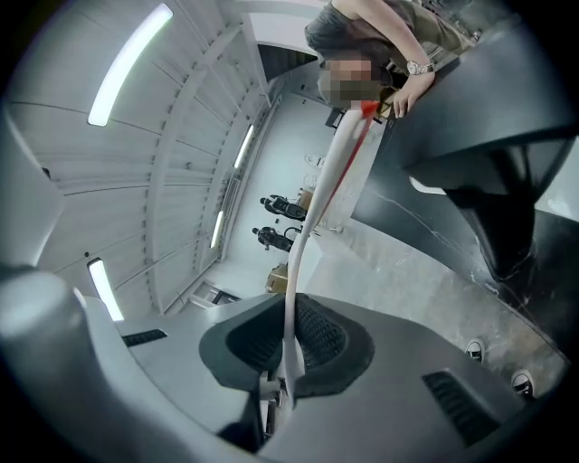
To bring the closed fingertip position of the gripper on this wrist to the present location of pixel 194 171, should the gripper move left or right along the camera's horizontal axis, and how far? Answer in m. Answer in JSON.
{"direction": "left", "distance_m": 1.927}

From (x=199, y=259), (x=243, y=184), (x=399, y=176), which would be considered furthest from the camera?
(x=243, y=184)

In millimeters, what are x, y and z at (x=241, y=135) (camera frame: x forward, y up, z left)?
(3197, 2531, 1350)

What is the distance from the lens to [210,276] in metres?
4.01

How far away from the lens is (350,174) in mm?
2589

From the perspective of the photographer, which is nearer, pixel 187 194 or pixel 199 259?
pixel 187 194

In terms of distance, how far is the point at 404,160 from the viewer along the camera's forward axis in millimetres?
261

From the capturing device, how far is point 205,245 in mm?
3635

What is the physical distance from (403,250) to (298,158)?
14.021 feet

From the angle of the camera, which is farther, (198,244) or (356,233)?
(198,244)

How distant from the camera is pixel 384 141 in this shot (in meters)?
0.37

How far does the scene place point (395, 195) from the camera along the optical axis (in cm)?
26.9

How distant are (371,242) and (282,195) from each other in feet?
11.85

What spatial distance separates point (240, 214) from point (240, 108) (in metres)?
3.23

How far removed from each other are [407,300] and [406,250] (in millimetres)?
378

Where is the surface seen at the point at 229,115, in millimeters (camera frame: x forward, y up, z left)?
(2422, 2546, 1383)

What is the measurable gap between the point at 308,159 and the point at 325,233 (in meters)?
3.22

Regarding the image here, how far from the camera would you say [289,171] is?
437.3cm

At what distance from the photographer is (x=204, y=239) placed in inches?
138.68

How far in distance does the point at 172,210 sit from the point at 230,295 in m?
3.07

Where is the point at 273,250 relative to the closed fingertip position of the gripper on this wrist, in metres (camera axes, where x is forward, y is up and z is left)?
(4.797, -0.773, 0.613)

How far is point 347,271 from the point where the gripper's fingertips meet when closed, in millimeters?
1166

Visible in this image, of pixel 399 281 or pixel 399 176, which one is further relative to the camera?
pixel 399 281

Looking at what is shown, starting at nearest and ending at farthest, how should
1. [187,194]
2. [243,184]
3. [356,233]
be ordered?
1. [356,233]
2. [187,194]
3. [243,184]

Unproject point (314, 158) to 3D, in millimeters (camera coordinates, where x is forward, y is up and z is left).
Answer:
(4219, 2299, -779)

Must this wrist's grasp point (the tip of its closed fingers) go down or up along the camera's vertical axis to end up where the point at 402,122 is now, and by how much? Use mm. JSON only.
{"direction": "up", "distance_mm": 378}

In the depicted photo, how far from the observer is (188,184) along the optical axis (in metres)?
2.31
